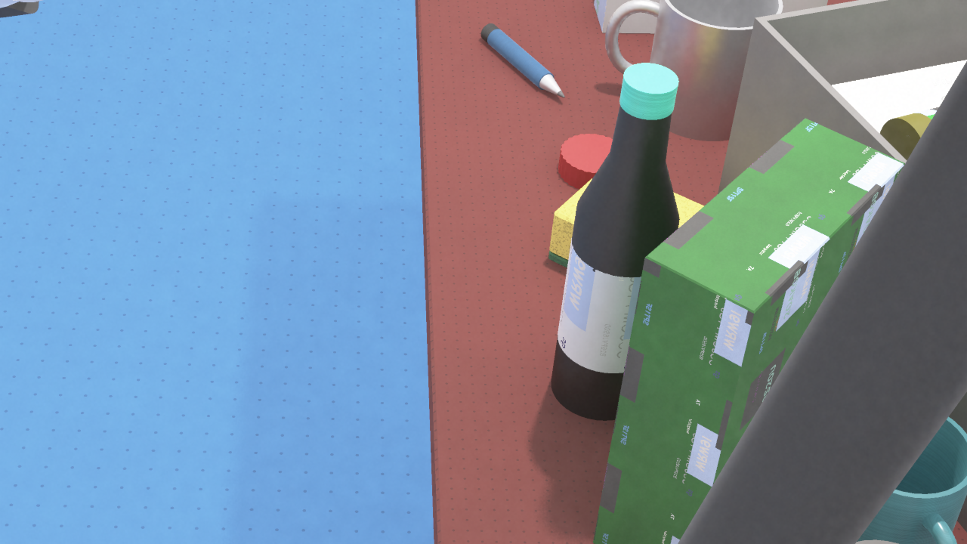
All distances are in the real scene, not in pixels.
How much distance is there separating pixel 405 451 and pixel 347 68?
0.913 m

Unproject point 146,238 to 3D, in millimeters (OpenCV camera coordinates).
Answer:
(-500, -50, 2553)

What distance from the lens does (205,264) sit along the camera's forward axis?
2517 mm

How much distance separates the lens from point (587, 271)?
3.252 ft

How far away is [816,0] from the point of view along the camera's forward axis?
140.5cm

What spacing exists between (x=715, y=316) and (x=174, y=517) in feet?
4.672

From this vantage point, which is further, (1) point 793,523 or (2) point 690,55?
(2) point 690,55

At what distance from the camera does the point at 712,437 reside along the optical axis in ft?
2.875

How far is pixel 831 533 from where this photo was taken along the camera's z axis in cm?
60.0

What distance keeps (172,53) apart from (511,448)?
6.702 ft

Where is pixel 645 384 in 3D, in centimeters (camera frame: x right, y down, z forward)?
(8.4, 5.8, 88.8)

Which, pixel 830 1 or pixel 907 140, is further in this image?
pixel 830 1

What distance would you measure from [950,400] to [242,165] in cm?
223.5

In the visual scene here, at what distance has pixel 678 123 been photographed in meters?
1.294

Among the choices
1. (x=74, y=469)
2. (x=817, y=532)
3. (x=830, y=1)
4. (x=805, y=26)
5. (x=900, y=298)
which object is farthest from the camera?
(x=74, y=469)

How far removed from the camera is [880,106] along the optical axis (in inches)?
44.08

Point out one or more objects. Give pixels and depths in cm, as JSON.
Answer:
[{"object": "box", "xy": [729, 322], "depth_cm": 83.1}, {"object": "bottle", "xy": [616, 245], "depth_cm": 97.0}]

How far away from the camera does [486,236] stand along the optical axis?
1187 millimetres
